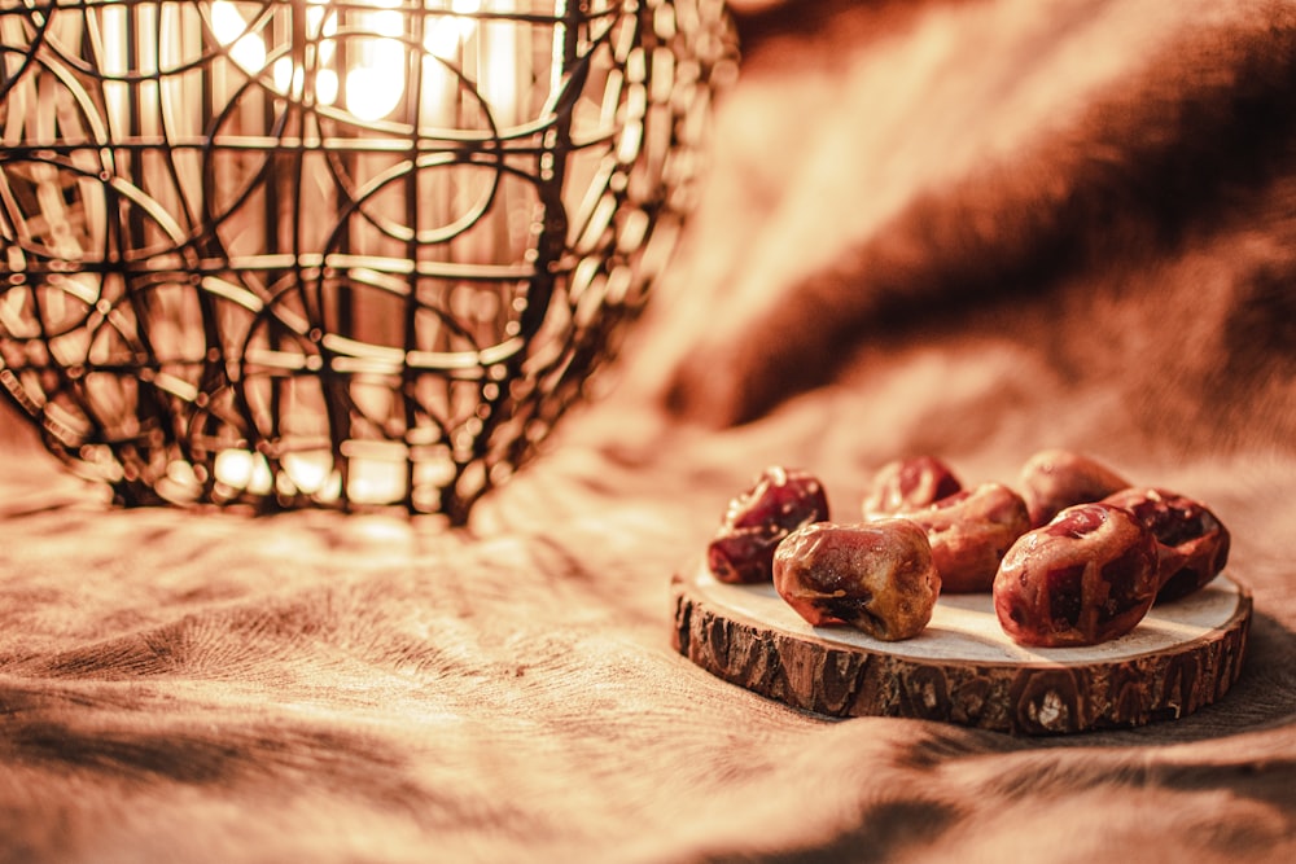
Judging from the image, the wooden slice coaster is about 5 in long.
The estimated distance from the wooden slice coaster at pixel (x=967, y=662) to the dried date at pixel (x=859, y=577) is 1 in.
